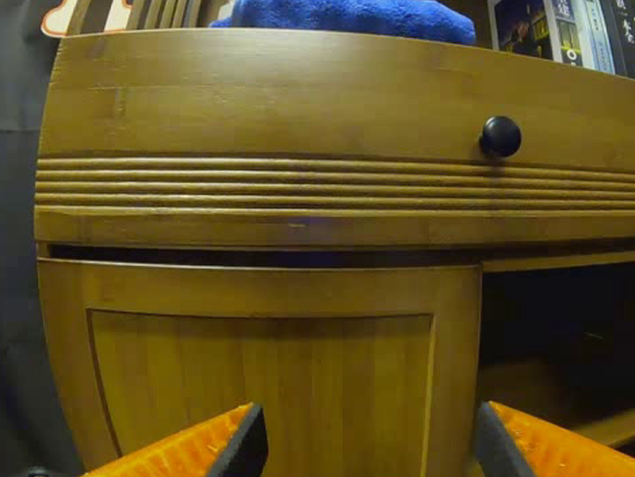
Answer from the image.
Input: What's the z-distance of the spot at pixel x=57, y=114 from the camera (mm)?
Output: 210
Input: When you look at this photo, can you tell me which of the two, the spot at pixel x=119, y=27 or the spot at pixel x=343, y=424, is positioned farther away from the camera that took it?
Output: spot at pixel x=119, y=27
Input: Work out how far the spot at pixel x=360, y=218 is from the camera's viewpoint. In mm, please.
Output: 224
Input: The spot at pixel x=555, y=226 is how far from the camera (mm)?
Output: 233
